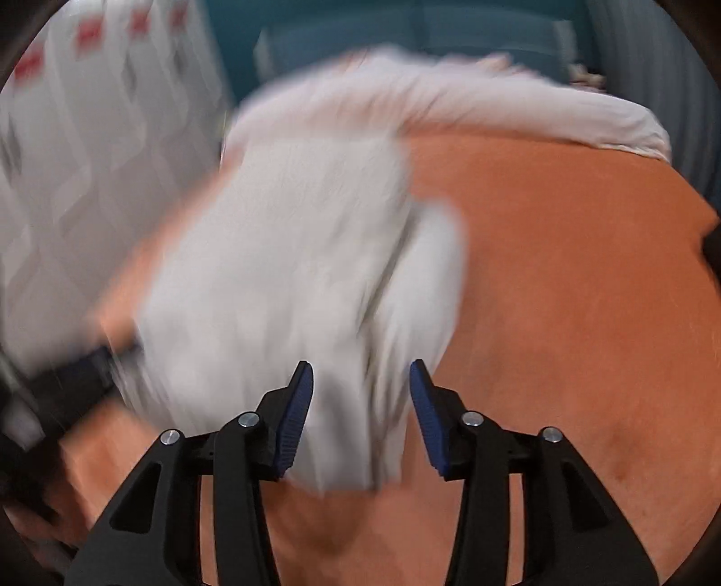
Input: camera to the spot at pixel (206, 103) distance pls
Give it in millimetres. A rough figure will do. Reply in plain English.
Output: It's 1298mm away.
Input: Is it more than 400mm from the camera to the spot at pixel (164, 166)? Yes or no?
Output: Yes
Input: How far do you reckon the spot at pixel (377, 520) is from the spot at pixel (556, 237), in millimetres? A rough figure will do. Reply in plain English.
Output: Somewhere around 306mm.
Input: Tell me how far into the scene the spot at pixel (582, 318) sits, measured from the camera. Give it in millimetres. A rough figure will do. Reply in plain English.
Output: 173mm from the camera.
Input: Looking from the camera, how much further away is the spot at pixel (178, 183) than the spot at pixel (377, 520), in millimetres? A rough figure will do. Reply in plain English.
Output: Around 1092mm, I think.
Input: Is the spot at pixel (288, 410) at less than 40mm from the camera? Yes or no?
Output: No
